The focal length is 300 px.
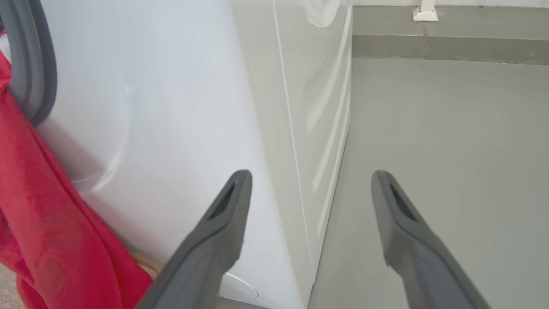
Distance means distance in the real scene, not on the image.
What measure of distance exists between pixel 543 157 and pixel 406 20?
2.022 ft

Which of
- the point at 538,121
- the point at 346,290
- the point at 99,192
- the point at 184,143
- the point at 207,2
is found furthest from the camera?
the point at 538,121

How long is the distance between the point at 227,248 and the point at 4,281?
52.5 centimetres

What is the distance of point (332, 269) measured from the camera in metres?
0.475

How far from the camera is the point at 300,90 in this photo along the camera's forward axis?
0.258 m

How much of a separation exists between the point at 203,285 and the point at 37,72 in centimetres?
25.0

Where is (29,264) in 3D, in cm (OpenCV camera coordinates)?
(-22.6, 10.1, 28.8)

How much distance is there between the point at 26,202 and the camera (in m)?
0.282

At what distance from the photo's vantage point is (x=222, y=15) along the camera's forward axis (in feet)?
0.457

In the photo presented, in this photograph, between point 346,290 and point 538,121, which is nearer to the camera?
point 346,290

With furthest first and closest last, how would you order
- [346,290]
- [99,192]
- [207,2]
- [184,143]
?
[346,290]
[99,192]
[184,143]
[207,2]

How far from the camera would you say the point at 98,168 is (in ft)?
0.990

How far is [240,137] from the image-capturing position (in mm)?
191

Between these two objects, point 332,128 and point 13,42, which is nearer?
point 13,42

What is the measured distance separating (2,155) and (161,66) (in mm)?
210

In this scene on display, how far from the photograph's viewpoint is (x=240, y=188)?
0.316 ft

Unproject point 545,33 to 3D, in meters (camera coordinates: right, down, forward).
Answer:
(0.787, -0.354, 0.787)

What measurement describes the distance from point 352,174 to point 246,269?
348 millimetres

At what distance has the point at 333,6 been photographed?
0.370 meters

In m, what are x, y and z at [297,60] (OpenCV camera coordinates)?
(0.018, -0.076, 0.242)

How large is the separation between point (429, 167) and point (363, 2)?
75.1 cm

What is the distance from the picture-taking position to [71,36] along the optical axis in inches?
7.95
